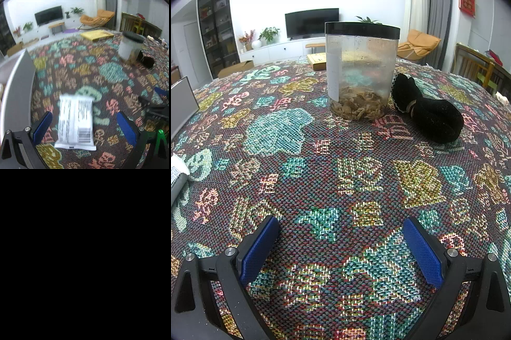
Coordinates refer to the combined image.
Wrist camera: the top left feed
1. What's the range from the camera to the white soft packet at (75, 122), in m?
~0.150 metres
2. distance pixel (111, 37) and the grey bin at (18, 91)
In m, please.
~0.531 metres
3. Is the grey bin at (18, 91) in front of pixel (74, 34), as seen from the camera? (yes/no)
yes
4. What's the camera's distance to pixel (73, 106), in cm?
~17.1 centimetres
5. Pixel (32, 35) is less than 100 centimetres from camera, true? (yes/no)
no
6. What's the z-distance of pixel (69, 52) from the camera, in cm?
~33.8 centimetres
